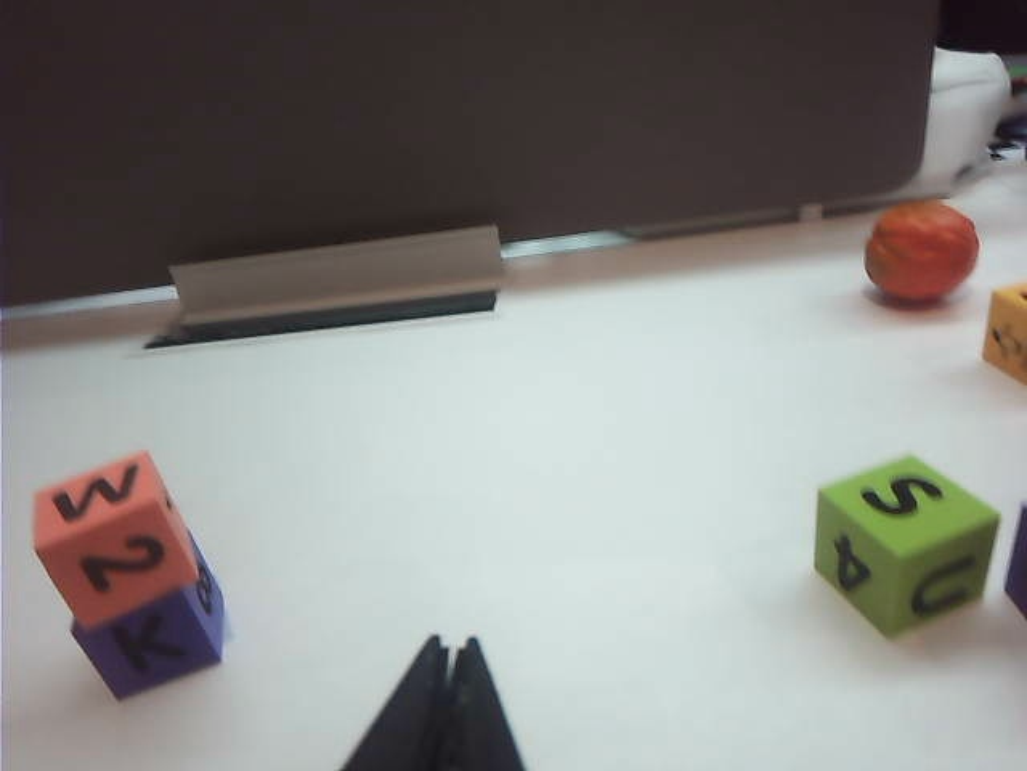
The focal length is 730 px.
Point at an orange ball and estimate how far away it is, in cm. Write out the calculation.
Position in the image: (921, 248)
Opposite edges: (921, 201), (921, 299)
Apparent span = 299 - 201 = 98 px
Physical span: about 7.2 cm
Depth = focal length * physical span / apparent span = 730 * 7.2 / 98 = 53.6 cm
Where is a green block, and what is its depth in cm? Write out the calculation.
Position in the image: (904, 537)
Opposite edges: (825, 576), (986, 504)
Apparent span = sqrt((986 - 825)^2 + (576 - 504)^2) = 176 px
Physical span: about 7.5 cm
Depth = focal length * physical span / apparent span = 730 * 7.5 / 176 = 31.1 cm
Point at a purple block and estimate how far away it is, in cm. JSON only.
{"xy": [169, 638], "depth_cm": 34.8}
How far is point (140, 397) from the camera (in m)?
0.652
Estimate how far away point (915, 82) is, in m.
0.667
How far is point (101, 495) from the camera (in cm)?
32.9
